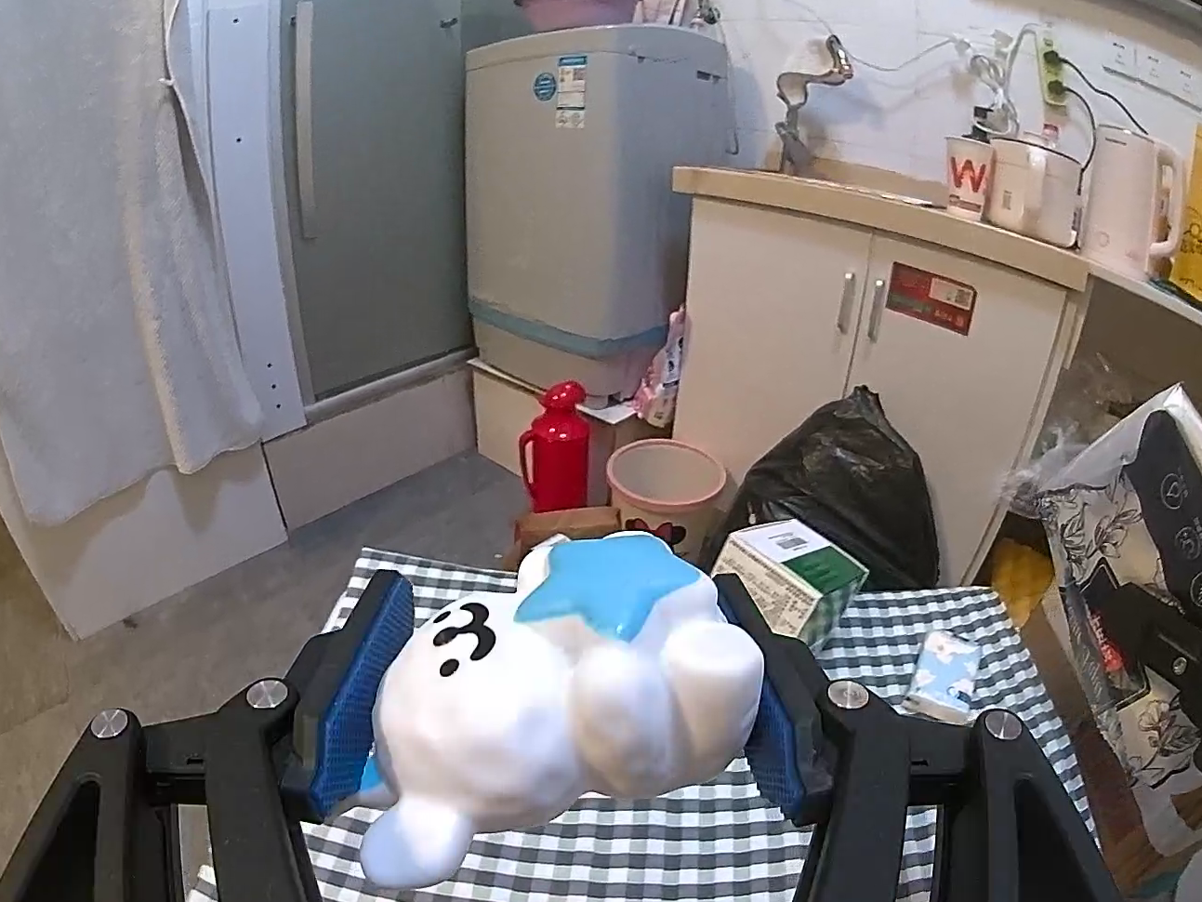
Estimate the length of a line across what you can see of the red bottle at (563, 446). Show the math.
Physical span ≈ 14.0 cm
Edges: (519, 446), (588, 446)
Apparent span = 588 − 519 = 69 px
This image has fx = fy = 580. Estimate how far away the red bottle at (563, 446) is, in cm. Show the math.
Depth = focal length × physical span ÷ apparent span = 580 × 14.0 ÷ 69 = 117.7 cm
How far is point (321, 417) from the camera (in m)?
1.241
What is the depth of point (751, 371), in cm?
101.8
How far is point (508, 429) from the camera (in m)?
1.455
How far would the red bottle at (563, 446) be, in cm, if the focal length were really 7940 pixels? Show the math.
Depth = focal length × physical span ÷ apparent span = 7940 × 14.0 ÷ 69 = 1611.0 cm
